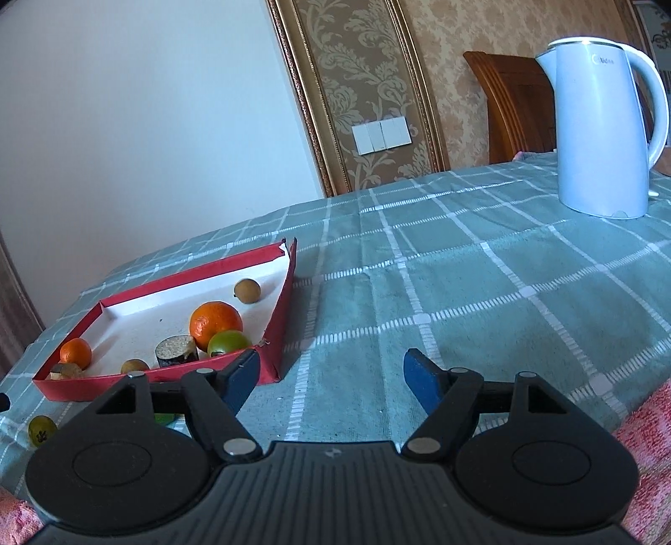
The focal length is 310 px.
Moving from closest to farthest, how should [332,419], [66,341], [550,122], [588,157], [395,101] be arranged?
[332,419] → [588,157] → [66,341] → [395,101] → [550,122]

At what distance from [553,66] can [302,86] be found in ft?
2.15

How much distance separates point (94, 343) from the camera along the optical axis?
33.1 cm

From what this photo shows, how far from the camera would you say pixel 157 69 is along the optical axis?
0.68 metres

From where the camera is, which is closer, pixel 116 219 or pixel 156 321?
pixel 156 321

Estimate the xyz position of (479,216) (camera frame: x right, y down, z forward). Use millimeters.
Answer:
(187, -81, 366)

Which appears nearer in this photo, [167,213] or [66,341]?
[66,341]

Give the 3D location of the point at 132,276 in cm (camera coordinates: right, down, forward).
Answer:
(-43.2, -0.7, 57.9)

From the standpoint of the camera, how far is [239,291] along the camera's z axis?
314 mm

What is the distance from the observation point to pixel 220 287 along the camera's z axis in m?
0.37

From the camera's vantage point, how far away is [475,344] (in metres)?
0.19

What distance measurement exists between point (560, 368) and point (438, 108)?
1005 mm

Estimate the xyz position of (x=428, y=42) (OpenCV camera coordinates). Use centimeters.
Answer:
(32.3, -80.2, 79.8)

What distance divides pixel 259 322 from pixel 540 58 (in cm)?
46.6

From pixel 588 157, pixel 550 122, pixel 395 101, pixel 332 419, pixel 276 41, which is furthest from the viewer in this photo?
pixel 550 122

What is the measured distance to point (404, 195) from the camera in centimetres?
53.0

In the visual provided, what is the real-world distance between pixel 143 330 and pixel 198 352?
0.493 ft

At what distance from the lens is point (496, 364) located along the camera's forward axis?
0.542ft

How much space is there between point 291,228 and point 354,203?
131 millimetres

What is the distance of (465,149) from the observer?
0.97 metres

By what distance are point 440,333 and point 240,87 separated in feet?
2.96

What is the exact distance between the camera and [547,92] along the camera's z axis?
857 mm

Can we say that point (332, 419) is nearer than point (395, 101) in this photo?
Yes
